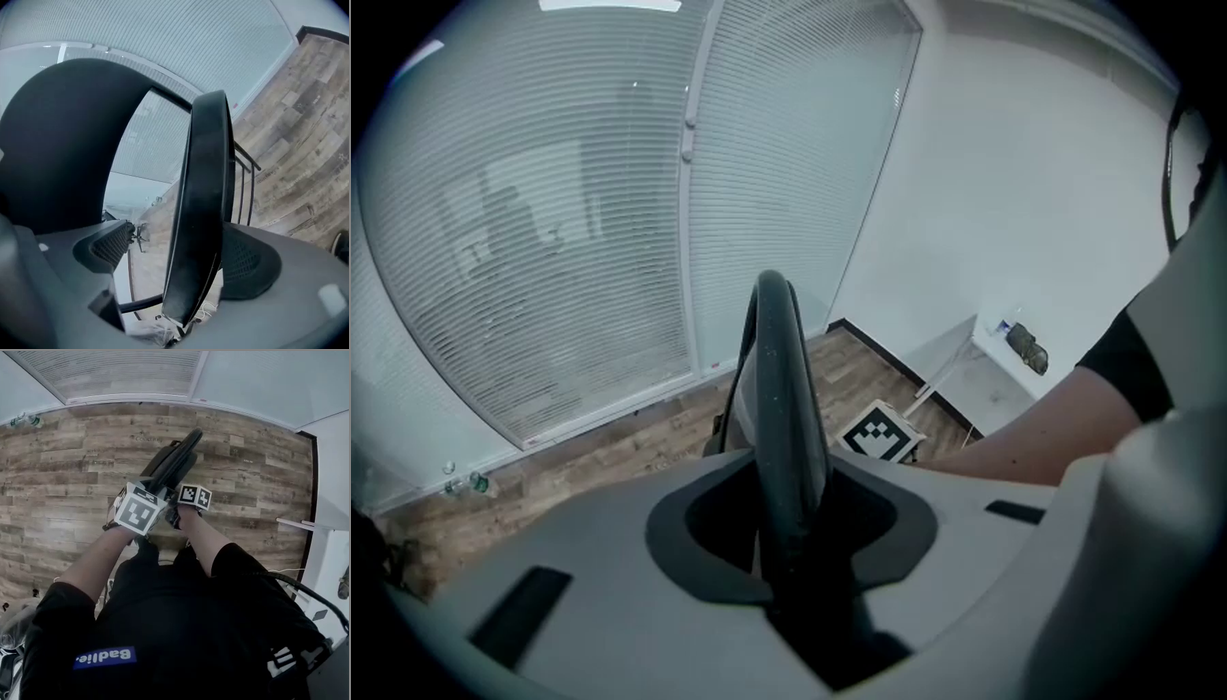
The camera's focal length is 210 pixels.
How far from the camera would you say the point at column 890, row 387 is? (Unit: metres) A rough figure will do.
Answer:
1.6
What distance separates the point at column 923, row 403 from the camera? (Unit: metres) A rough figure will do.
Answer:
1.5
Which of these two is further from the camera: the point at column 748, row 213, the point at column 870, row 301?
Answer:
point at column 870, row 301
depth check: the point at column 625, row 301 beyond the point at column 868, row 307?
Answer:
No
